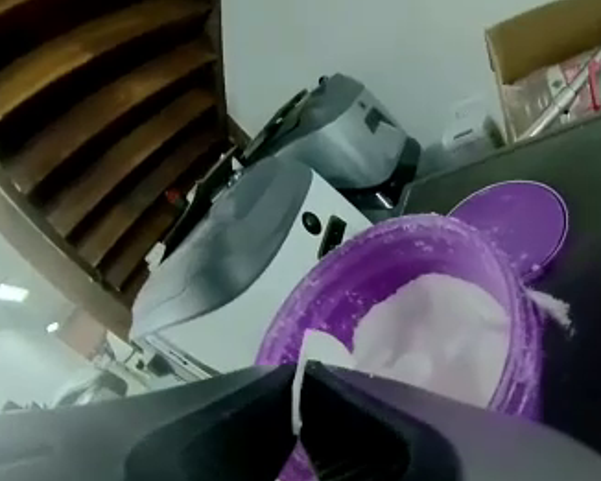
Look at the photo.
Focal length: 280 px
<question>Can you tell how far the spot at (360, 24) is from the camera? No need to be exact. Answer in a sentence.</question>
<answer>The spot at (360, 24) lies at roughly 41 inches from the camera.</answer>
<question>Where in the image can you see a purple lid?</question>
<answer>(515, 223)</answer>
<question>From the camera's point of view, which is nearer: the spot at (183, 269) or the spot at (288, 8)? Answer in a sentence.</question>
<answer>Looking at the spot at (183, 269) and the spot at (288, 8), the camera sits closer to the spot at (183, 269).</answer>
